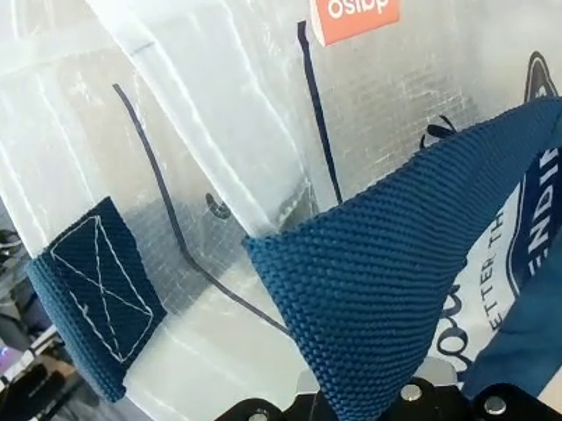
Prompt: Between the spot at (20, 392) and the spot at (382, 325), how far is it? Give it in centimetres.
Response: about 323.0cm

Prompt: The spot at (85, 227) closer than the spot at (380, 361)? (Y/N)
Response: N

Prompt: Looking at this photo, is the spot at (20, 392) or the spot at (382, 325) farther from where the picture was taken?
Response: the spot at (20, 392)

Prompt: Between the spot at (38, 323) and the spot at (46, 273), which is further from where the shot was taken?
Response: the spot at (38, 323)

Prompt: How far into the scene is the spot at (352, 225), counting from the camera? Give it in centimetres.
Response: about 8.5cm

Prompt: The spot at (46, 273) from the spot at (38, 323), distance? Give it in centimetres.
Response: about 279.9cm

